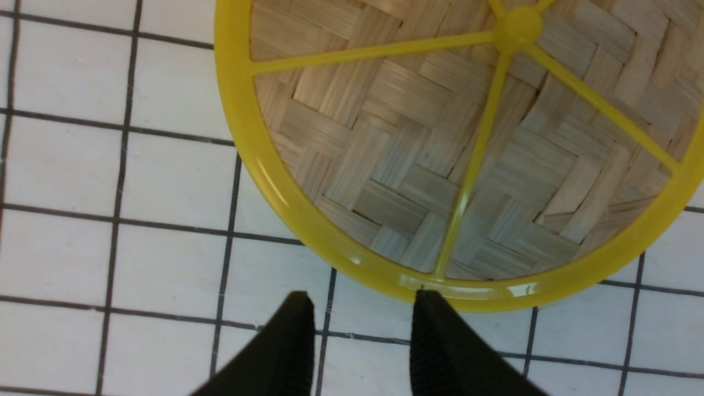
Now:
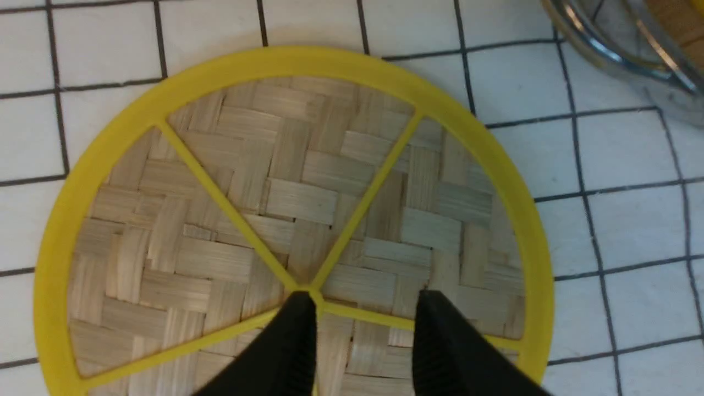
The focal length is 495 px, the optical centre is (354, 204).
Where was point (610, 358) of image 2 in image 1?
out of view
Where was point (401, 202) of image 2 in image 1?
out of view
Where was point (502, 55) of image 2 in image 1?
out of view
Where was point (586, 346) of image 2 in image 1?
out of view
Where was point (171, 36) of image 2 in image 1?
out of view
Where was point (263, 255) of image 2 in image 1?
out of view
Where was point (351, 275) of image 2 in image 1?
[555, 29]
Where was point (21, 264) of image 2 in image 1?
out of view
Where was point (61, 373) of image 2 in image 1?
[234, 47]
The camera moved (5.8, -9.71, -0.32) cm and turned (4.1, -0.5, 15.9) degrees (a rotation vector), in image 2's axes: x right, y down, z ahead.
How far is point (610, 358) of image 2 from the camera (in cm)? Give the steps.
Same point in image 1: out of view, so can't triangulate
Depth by eye ≈ 23.3 cm
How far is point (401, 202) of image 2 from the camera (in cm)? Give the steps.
Same point in image 1: out of view, so can't triangulate
Depth by eye ≈ 20.1 cm
